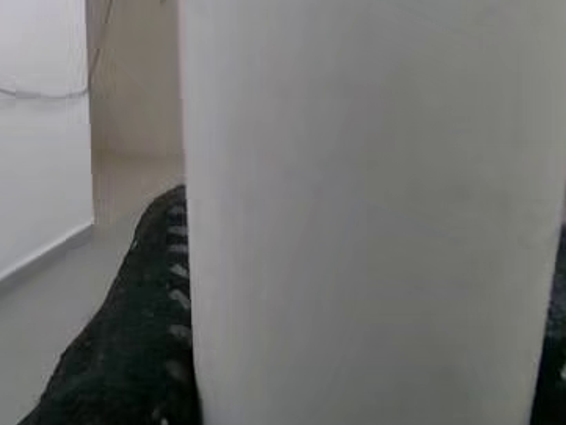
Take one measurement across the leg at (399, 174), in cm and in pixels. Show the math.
Actual span ≈ 3.5 cm
Edges: (185, 174), (565, 174)
Apparent span = 565 − 185 = 380 px
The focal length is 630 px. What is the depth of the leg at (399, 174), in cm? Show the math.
Depth = focal length × actual span / apparent span = 630 × 3.5 / 380 = 5.8 cm
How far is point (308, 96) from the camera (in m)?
0.054
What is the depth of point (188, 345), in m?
0.062
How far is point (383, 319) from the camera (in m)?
0.053
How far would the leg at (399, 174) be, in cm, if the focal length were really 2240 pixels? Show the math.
Depth = focal length × actual span / apparent span = 2240 × 3.5 / 380 = 20.6 cm
